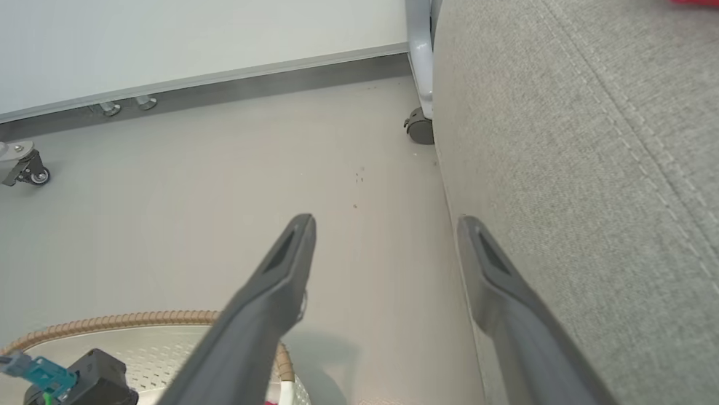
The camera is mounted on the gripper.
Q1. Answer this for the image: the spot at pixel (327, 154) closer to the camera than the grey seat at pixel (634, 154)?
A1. no

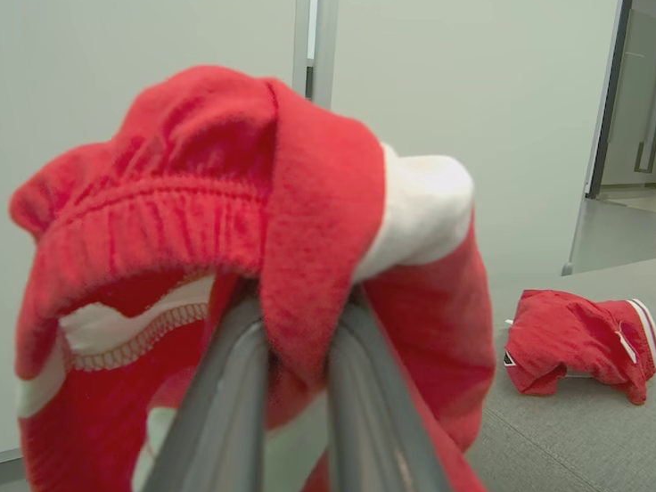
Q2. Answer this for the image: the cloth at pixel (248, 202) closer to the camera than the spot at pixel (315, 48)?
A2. yes

